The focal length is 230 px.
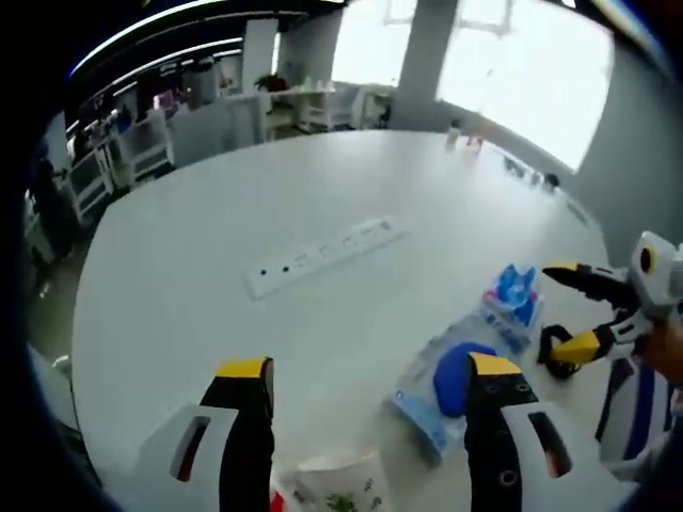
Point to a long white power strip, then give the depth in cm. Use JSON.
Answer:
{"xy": [326, 254], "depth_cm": 34.9}

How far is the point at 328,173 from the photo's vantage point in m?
0.537

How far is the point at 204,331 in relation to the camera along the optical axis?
22.9 cm

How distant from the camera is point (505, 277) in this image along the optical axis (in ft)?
1.188

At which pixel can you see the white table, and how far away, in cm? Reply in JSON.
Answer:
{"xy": [213, 245], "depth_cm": 32.6}

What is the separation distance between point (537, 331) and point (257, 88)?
11.858 feet

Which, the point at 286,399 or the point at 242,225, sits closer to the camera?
the point at 286,399

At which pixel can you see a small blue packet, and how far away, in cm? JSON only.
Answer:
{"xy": [512, 293], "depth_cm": 32.5}

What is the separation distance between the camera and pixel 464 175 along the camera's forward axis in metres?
0.692

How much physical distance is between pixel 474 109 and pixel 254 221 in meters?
2.524

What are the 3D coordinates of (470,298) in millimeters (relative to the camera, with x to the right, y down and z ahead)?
(170, 56, 330)

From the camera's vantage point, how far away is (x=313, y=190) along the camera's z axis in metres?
0.471

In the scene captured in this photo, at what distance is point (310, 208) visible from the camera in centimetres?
42.3

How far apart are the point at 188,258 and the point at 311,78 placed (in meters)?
3.518

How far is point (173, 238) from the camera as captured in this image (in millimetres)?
321

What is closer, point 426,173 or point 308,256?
point 308,256

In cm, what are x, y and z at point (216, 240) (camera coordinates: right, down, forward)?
(-25.6, -4.0, 33.4)

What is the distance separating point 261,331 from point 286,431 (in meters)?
0.124

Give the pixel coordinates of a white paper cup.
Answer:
(342,482)

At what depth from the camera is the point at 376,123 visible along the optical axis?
7.818 ft

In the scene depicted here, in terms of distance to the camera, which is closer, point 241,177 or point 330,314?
point 330,314
